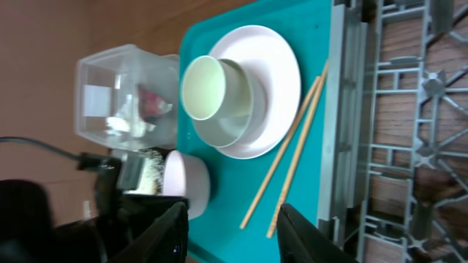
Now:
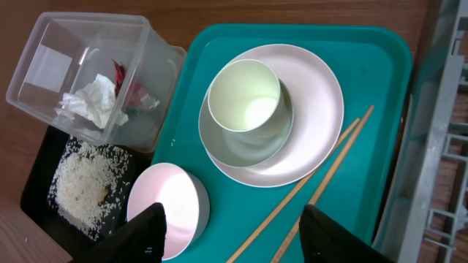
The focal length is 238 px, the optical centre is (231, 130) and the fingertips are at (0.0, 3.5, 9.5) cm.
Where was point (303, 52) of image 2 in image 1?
[257, 29]
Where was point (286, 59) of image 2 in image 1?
[248, 39]
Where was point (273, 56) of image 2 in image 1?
[238, 39]
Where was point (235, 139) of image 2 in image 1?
[226, 122]
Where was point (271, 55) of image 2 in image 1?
[236, 39]
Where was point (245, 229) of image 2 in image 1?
[248, 195]
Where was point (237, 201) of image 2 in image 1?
[237, 174]
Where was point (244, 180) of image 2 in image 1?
[239, 154]
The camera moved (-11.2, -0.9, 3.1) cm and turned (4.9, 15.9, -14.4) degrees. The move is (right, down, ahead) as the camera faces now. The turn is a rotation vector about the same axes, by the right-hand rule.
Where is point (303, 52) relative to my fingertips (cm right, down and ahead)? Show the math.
Same point in image 1: (257, 29)
Lens distortion: small
Corrected for the turn = (257, 29) rotated by (-4.9, -15.9, 14.4) degrees = (212, 54)
Disparity in x = 212 - 303 = -91 px
Pixels from centre = 212 - 231 = -19 px
Depth = (focal length · move right - pixels from centre · move ahead) / disparity = (238 · (-11.2) - (-19) · 3.1) / (-91) = (-2665.6 - (-58.9)) / (-91) = -2606.7 / (-91) = 28.6 cm
Right of the camera = (x - centre x) · depth / focal length = (303 - 231) · 28.6 / 238 = 8.7 cm
Down from the camera = (y - centre y) · depth / focal length = (52 - 130) · 28.6 / 238 = -9.4 cm
Offset = (right, down, depth) - fingertips = (8.7, -9.4, 28.6) - (0.0, 3.5, 9.5) = (8.7, -12.9, 19.1) cm
Between the fingers? no
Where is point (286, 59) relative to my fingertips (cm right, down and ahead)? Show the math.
Same point in image 1: (248, 39)
Lens distortion: small
Corrected for the turn = (248, 39) rotated by (-4.9, -15.9, 14.4) degrees = (202, 60)
Disparity in x = 202 - 286 = -84 px
Pixels from centre = 202 - 231 = -29 px
Depth = (focal length · move right - pixels from centre · move ahead) / disparity = (238 · (-11.2) - (-29) · 3.1) / (-84) = (-2665.6 - (-89.9)) / (-84) = -2575.7 / (-84) = 30.7 cm
Right of the camera = (x - centre x) · depth / focal length = (286 - 231) · 30.7 / 238 = 7.1 cm
Down from the camera = (y - centre y) · depth / focal length = (59 - 130) · 30.7 / 238 = -9.2 cm
Offset = (right, down, depth) - fingertips = (7.1, -9.2, 30.7) - (0.0, 3.5, 9.5) = (7.1, -12.7, 21.2) cm
Between the fingers? no
